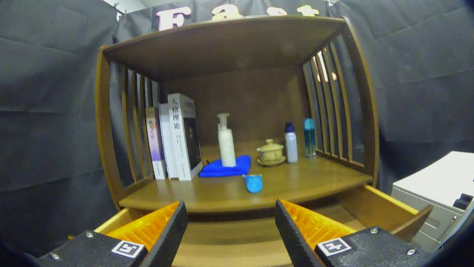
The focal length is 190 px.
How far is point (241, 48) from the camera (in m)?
0.434
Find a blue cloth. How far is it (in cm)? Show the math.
Pixel: (214, 170)
Edges: (200, 172), (250, 163)
Span in the image = √((250 − 200)² + (172 − 163)²) = 51 px
Actual span ≈ 14.4 cm
Depth = focal length × actual span ÷ span in the image = 190 × 14.4 ÷ 51 = 53.6 cm
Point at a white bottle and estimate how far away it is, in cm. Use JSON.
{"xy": [224, 132], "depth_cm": 54.5}
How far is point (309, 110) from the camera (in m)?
0.624
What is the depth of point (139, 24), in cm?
110.4
